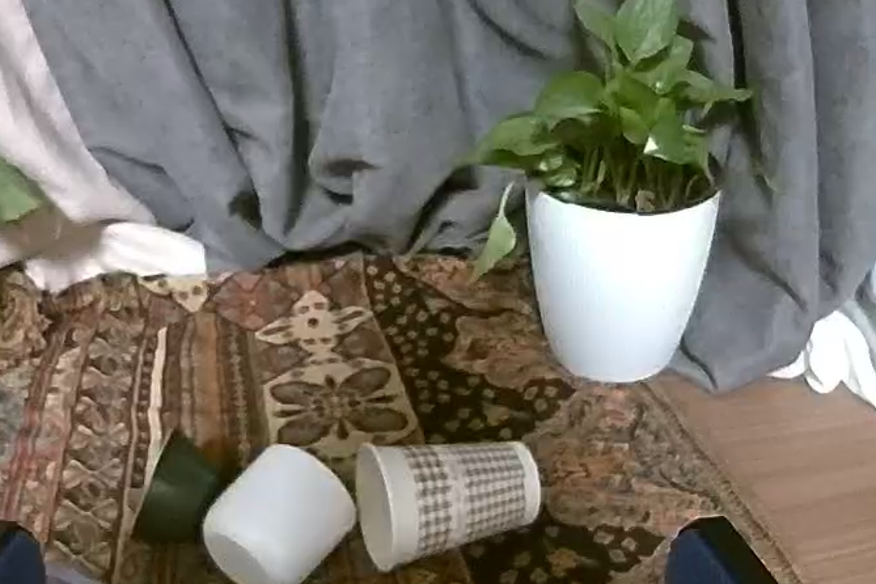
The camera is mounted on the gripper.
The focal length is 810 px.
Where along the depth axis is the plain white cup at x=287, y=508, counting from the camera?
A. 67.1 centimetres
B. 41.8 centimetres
B
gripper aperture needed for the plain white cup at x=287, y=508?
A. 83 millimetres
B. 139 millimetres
A
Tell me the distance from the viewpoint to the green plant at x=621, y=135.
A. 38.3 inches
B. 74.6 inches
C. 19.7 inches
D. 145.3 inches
C
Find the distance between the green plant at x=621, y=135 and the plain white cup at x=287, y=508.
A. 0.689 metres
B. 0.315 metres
B
